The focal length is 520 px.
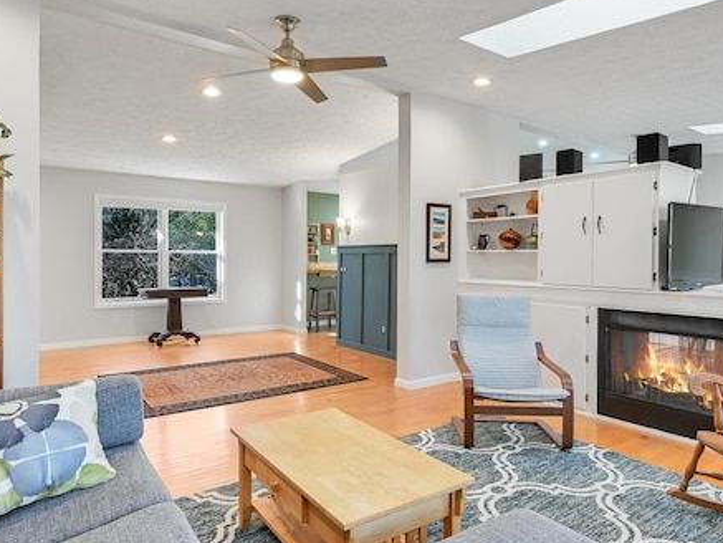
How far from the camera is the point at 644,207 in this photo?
3804mm

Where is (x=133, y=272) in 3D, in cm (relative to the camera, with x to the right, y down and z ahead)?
(-339, 2, 758)

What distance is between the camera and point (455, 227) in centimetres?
513

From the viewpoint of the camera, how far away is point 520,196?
4.98 m

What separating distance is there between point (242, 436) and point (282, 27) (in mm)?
2477

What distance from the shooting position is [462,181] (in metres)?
5.18

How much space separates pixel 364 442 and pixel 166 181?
21.6ft

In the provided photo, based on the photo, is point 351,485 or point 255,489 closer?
point 351,485

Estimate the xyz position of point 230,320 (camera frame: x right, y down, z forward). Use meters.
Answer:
(-2.13, 0.80, 8.34)

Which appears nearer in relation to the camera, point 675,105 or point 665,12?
point 665,12

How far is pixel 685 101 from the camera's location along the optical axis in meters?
4.81

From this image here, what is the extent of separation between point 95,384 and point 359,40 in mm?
2735

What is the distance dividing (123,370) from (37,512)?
432 centimetres

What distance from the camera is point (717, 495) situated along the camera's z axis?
2676 millimetres

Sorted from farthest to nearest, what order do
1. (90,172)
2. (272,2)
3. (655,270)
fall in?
(90,172), (655,270), (272,2)

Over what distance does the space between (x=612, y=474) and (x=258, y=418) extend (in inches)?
94.6

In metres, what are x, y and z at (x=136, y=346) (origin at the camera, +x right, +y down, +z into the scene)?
(-3.10, 1.04, 7.03)

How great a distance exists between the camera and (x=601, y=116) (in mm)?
5379

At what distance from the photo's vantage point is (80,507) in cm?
164

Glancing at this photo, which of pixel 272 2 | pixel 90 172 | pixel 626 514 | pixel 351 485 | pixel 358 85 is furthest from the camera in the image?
pixel 90 172

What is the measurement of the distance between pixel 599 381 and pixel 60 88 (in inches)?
193

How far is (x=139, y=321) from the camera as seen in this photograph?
24.7 ft

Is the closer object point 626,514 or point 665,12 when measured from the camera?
point 626,514
